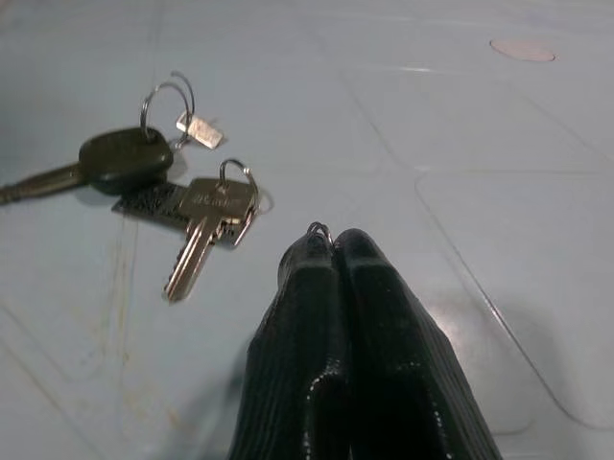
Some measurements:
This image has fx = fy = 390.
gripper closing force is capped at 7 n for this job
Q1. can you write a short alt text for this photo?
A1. a black gripper reaches over a pale, scuffed surface with some keys on rings lying to the left.

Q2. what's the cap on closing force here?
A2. the closing force is capped at 7 n.

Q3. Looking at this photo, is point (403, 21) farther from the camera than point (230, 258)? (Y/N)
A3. Y

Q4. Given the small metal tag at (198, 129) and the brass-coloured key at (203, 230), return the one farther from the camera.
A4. The more distant is the small metal tag.

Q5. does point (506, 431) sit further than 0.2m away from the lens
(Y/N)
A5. N

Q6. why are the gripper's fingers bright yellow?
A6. they're not yellow, they're black

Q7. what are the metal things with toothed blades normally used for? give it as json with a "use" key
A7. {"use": "opening and closing locks"}

